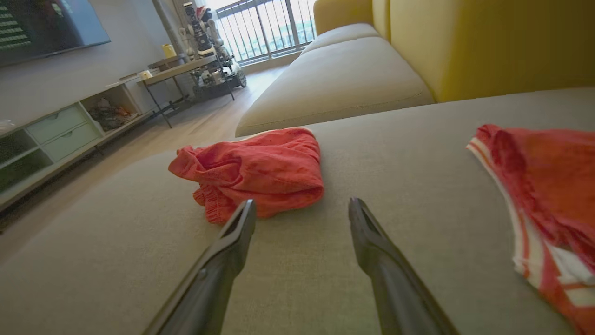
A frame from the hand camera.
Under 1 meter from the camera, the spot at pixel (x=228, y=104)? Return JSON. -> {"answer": false}
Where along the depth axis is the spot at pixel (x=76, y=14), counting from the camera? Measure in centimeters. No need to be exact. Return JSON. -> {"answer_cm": 201}
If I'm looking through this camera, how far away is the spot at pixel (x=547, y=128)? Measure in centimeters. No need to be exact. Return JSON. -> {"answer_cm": 24}
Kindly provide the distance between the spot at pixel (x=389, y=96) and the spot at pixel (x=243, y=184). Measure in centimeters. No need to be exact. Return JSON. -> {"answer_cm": 48}
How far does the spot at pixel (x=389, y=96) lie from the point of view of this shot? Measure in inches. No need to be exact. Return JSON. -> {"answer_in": 22}
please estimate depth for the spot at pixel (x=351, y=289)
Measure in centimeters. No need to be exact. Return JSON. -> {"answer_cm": 16}
